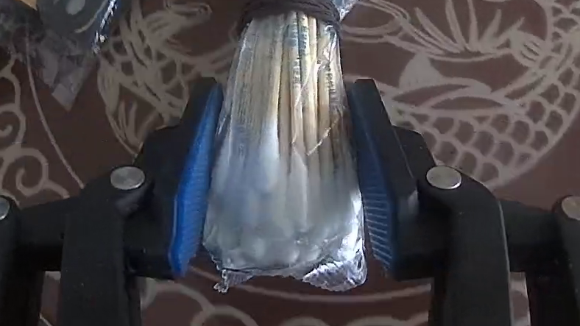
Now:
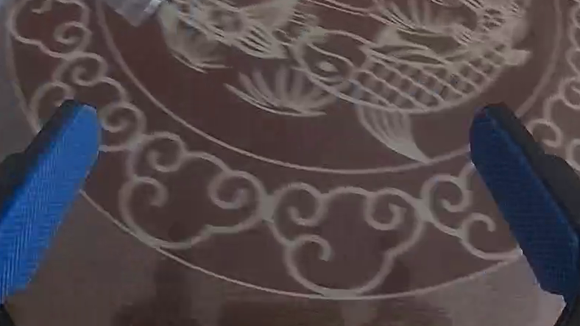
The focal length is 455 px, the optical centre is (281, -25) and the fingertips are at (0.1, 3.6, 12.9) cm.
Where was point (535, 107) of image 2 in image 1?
out of view
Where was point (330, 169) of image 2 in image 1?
[347, 296]
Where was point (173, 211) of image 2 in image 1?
out of view
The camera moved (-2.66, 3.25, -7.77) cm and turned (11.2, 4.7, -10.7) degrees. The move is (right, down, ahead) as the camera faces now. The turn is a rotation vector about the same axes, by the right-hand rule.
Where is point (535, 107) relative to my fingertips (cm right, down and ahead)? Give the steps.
Same point in image 1: out of view, so can't triangulate
Depth ≈ 17.2 cm
Right of the camera ≈ 11.2 cm
Down from the camera ≈ 5.8 cm
Offset = (right, down, depth) − fingertips = (11.2, 5.8, 17.2) − (0.1, 3.6, 12.9) = (11.1, 2.2, 4.3) cm
Between the fingers? no
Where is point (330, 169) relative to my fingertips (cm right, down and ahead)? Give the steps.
Same point in image 1: (347, 296)
Lens distortion: too large to triangulate
Depth ≈ 15.9 cm
Right of the camera ≈ 1.9 cm
Down from the camera ≈ 7.3 cm
Offset = (right, down, depth) − fingertips = (1.9, 7.3, 15.9) − (0.1, 3.6, 12.9) = (1.8, 3.7, 3.0) cm
Between the fingers? no
